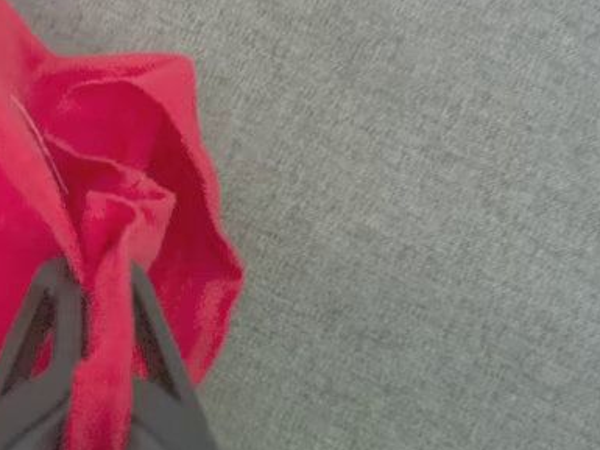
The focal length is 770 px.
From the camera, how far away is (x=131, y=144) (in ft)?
0.495

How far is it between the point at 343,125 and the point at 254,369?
5.9cm

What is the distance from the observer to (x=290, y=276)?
0.179 metres

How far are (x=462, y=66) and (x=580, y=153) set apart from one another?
0.033 meters

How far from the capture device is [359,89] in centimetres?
18.8

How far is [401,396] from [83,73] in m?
0.097

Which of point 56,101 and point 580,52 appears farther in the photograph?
point 580,52

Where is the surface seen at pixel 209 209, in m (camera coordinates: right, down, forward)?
(-0.018, -0.003, 0.155)

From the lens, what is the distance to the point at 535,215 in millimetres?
194

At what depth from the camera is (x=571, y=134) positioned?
19.9 centimetres

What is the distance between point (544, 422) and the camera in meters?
0.189

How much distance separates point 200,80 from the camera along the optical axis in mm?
179

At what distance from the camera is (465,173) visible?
0.191m

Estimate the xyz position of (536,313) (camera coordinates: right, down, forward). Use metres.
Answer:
(0.049, 0.019, 0.191)

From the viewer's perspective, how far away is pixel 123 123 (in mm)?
150

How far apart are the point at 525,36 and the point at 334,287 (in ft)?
0.251

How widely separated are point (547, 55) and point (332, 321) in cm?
8.2

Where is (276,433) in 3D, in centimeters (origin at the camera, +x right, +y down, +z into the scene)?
(-0.6, 4.5, 17.6)
